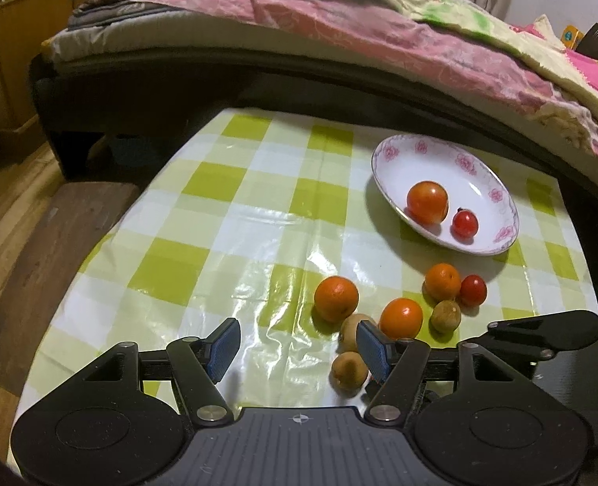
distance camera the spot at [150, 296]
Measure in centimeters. 20.5 cm
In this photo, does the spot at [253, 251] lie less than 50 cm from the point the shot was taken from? yes
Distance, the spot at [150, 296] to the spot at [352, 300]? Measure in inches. 6.0 in
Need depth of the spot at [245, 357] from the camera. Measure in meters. 0.188 m
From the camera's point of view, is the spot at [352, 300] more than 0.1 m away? yes
